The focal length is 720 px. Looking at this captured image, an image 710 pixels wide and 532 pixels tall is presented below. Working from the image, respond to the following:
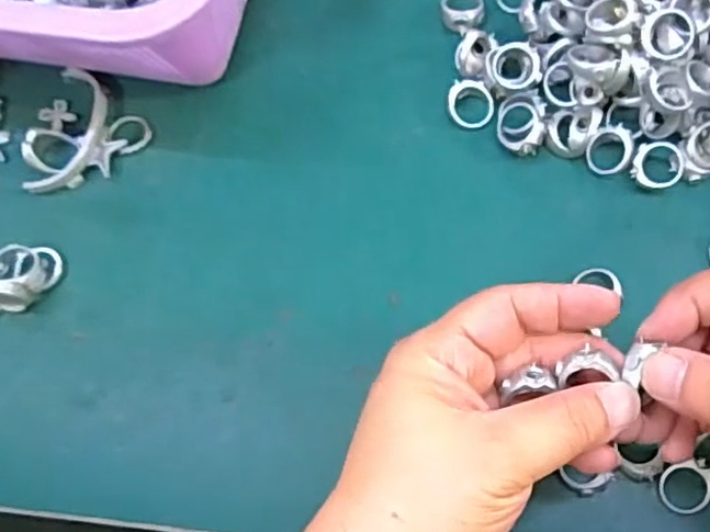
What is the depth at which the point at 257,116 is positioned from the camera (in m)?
0.368

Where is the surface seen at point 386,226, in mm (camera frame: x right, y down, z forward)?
(17, -17, 338)

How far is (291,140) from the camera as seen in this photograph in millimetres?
361

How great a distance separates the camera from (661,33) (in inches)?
12.15

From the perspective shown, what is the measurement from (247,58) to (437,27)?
0.307 feet

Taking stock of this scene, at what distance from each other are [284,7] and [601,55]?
6.32 inches

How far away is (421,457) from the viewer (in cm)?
20.8

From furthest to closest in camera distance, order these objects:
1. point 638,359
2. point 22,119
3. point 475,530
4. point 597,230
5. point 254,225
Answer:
point 22,119
point 254,225
point 597,230
point 638,359
point 475,530

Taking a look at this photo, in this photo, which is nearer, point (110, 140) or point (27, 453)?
point (27, 453)

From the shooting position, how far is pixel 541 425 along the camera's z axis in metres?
0.211

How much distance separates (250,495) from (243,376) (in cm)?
5.0

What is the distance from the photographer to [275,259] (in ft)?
1.114

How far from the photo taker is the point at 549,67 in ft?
1.092

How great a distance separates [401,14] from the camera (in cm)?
37.4

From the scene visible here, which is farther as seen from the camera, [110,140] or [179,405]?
[110,140]

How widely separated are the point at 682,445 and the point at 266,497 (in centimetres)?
17.1

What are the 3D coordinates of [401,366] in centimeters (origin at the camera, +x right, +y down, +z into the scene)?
(1.6, 3.3, 23.3)

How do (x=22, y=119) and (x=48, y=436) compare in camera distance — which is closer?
(x=48, y=436)

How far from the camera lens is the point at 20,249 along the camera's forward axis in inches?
14.06

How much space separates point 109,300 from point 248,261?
6.3 cm

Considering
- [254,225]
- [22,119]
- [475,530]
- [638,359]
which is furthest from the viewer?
[22,119]

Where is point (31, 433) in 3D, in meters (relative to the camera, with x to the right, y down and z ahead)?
(-0.132, 0.073, 0.334)

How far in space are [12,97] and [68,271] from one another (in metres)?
0.097
